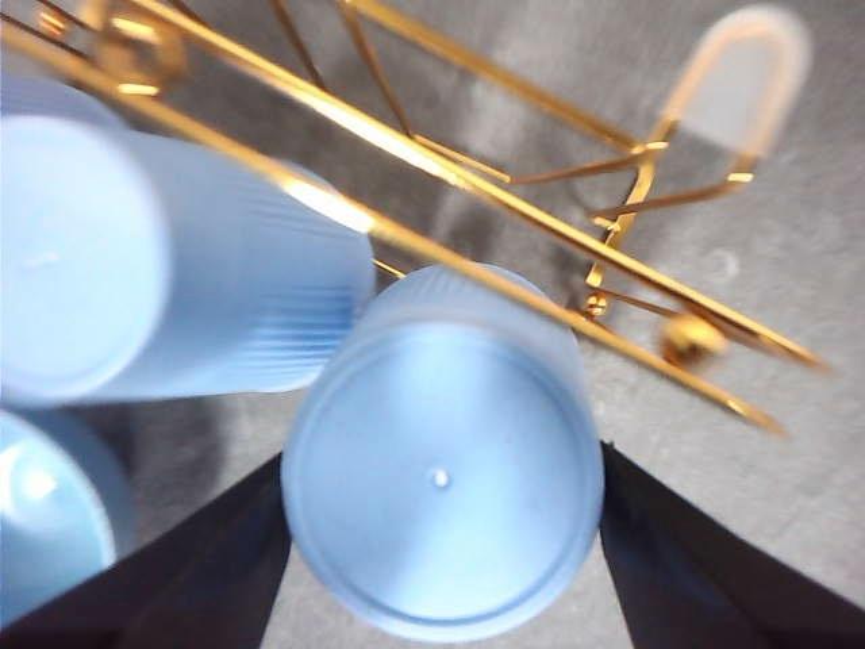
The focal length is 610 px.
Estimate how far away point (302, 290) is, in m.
0.16
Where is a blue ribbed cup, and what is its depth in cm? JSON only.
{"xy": [442, 472], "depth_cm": 10.2}
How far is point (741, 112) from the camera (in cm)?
11.2
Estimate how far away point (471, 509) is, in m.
0.10
